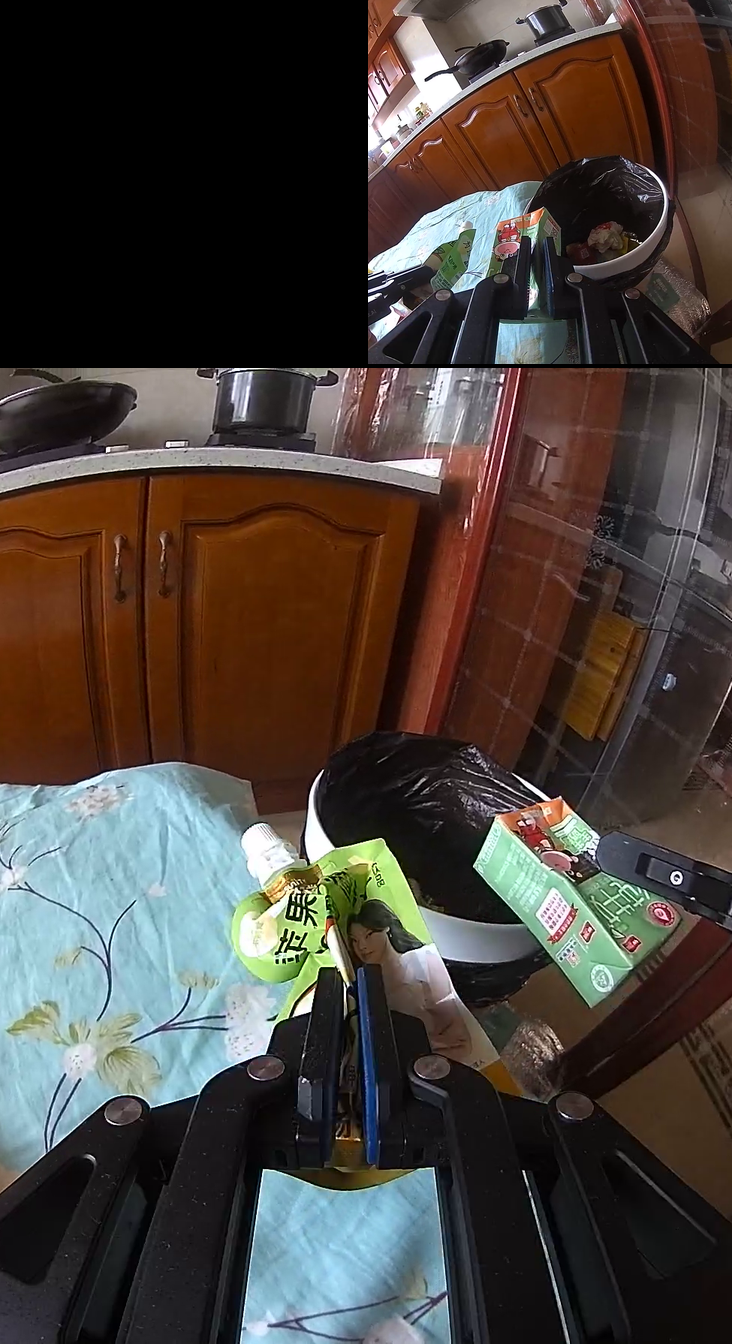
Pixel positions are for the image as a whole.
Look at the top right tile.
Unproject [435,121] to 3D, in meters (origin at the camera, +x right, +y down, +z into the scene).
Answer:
(-0.599, -0.334, 0.835)

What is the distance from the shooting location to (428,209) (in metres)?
1.312

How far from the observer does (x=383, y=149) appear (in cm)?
123.7

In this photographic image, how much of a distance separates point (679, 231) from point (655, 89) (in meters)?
0.595

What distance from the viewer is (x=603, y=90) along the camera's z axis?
0.661 m

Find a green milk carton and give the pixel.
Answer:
(527, 230)

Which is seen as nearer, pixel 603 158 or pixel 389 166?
pixel 603 158

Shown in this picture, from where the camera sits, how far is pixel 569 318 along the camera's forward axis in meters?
0.065

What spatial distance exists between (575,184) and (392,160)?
144.8 centimetres

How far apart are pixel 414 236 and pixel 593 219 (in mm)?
533

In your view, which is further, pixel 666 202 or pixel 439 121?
pixel 439 121

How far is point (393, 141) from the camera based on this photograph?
1.415 m

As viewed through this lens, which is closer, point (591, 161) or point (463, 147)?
point (591, 161)

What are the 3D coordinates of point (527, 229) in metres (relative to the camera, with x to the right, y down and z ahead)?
(-0.017, 0.035, 0.137)

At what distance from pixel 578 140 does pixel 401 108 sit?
1809mm

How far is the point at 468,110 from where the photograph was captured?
0.785 m

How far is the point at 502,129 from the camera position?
0.828 m

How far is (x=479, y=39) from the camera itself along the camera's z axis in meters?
0.997
